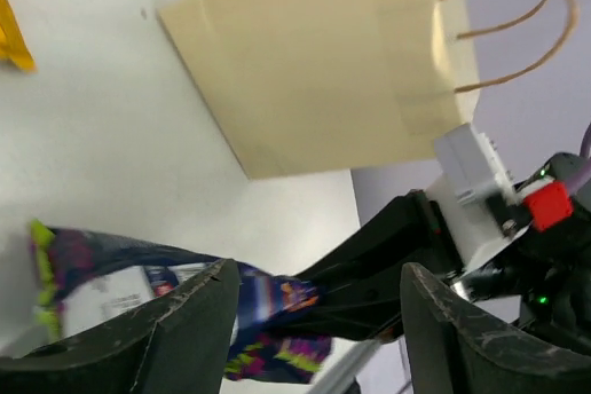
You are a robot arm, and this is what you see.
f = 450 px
the tan paper bag at pixel x=323, y=53 approach depth from the gripper tips (centimetres) ... 29
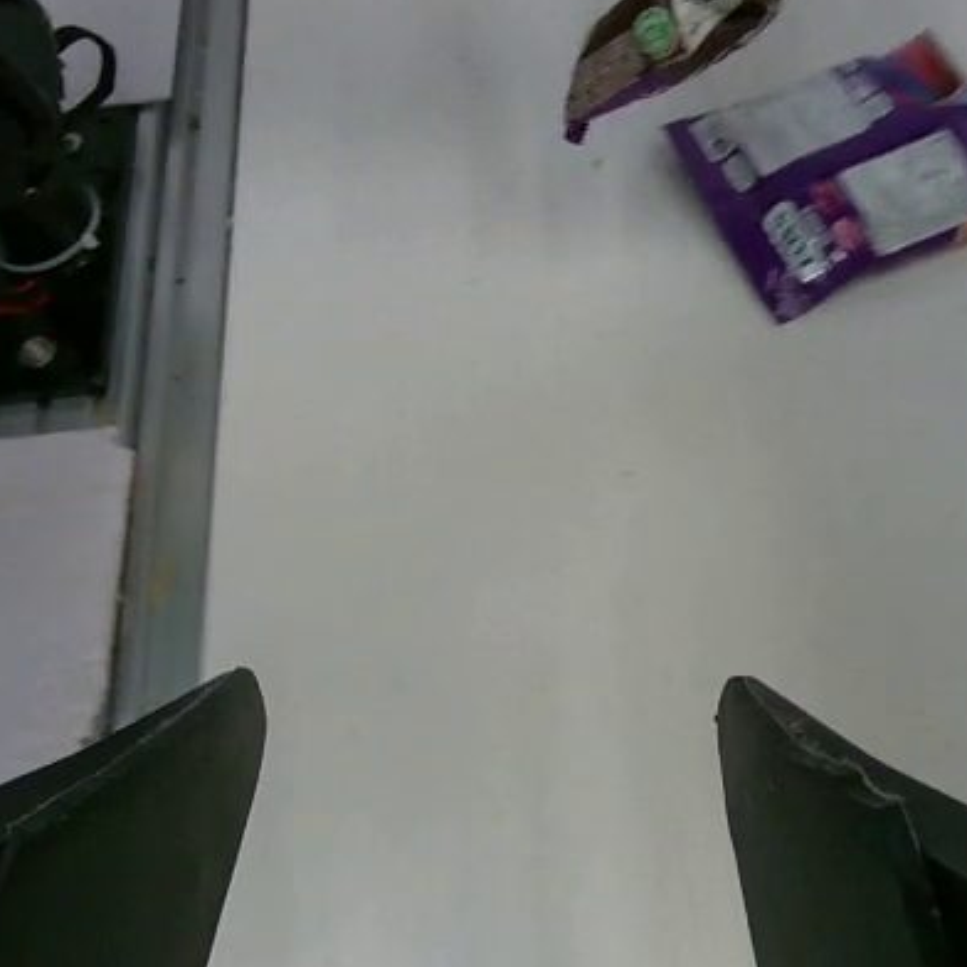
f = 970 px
the purple candy pack at pixel x=857, y=171 approach depth from the gripper tips (centimetres) ... 39
